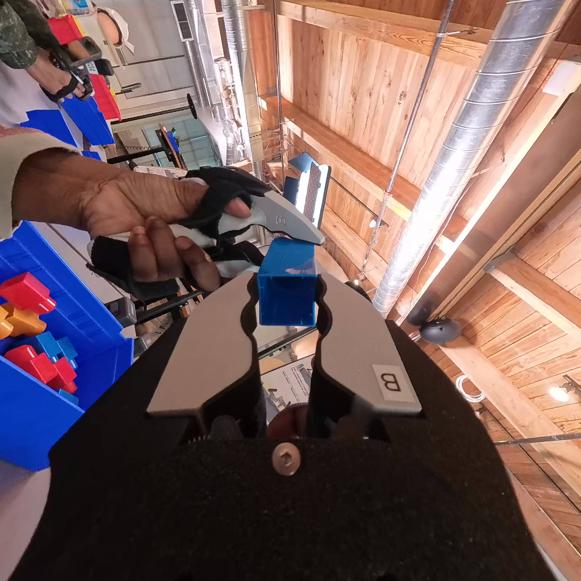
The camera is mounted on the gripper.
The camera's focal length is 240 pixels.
Q: Depth estimate for the surface at 533,96, please. Answer in feet. Number only.
A: 5.5
Q: Is the surface at 525,11 further back in the scene than the surface at 297,76?
A: no
Q: In this picture, how far from the camera is the surface at 398,82? Answer in feet. Number only.
A: 8.2
Q: For the surface at 221,370 and the surface at 494,347, whose distance to the camera is larger?
A: surface at 494,347
Q: Between the surface at 533,96 and the surface at 525,11, how far is it? Answer in feet. Number only.
A: 3.0
Q: Find the depth of the surface at 542,433. Answer in feet. Number only.
A: 8.0
Q: Estimate the true distance between the surface at 494,347 and the surface at 398,82. Answer in feet. Number only.
A: 9.9
Q: How far is it from the surface at 221,370 over to the surface at 542,433? Answer in feet. Number only.
A: 12.3
